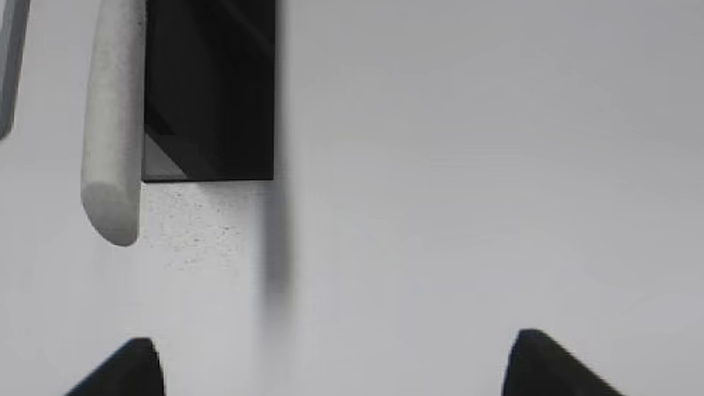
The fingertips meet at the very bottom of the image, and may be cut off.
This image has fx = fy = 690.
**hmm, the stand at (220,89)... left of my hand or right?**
left

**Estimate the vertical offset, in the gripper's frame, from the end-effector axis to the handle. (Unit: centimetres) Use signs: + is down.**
-1.8

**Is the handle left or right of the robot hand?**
left

